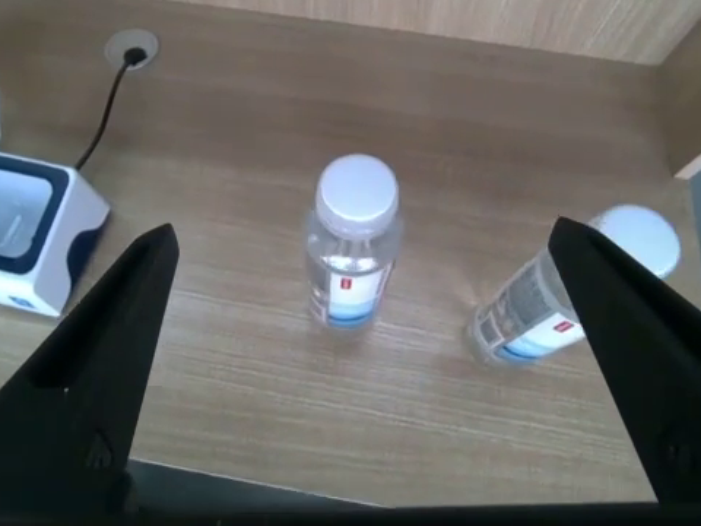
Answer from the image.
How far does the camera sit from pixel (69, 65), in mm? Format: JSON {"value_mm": 480}
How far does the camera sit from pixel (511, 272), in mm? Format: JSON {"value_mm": 438}
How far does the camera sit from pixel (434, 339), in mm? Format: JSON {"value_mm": 410}
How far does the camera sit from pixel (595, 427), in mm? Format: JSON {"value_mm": 388}
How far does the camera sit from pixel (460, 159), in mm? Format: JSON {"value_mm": 472}
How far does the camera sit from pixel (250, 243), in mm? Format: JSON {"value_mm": 422}
